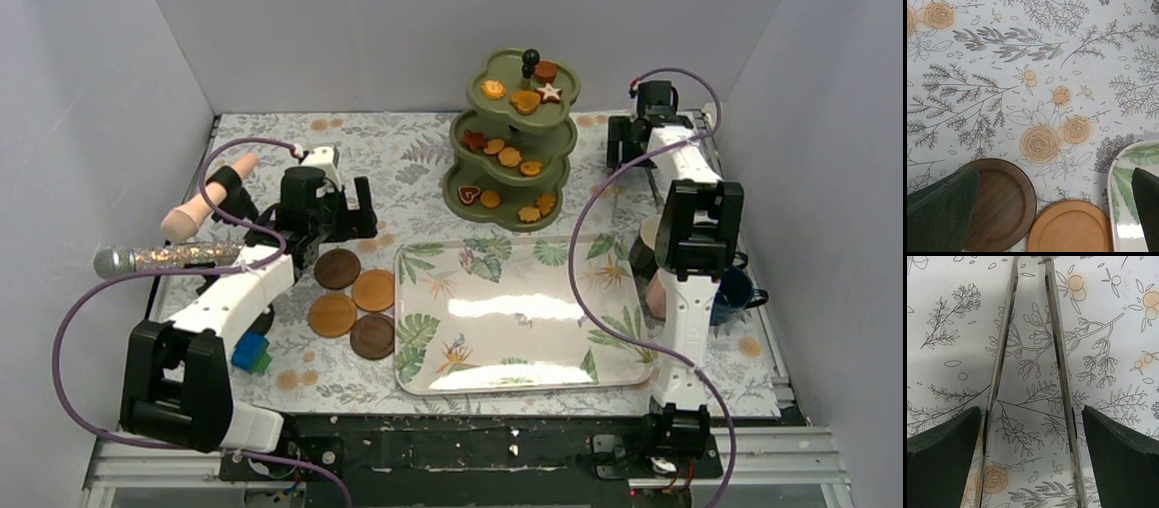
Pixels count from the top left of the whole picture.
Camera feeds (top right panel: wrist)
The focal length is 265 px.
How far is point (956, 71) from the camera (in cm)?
25.6
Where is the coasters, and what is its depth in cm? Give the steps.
Location: (1070, 244)
Opposite edges: (1026, 250), (1111, 241)
Apparent size = sqrt((1111 - 1026)^2 + (250 - 241)^2) = 85 px
True size: about 8.6 cm
Distance from the camera = focal length * true size / apparent size = 265 * 8.6 / 85 = 26.8 cm
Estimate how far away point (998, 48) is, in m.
0.265
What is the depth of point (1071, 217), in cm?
26.4
